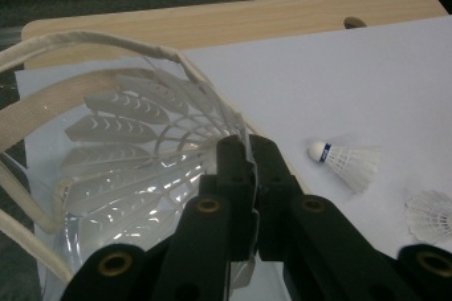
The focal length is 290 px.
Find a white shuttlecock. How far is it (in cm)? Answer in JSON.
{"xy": [438, 219], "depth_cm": 37.7}
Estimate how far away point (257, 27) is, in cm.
48.2
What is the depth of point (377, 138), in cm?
41.7
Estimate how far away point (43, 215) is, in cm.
24.2
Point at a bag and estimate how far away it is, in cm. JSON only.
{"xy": [60, 149], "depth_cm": 32.4}
